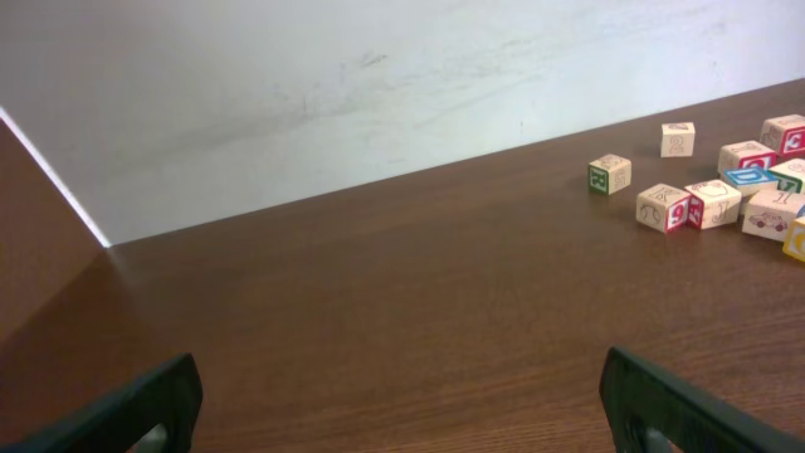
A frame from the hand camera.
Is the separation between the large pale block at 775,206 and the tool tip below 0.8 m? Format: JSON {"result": true}
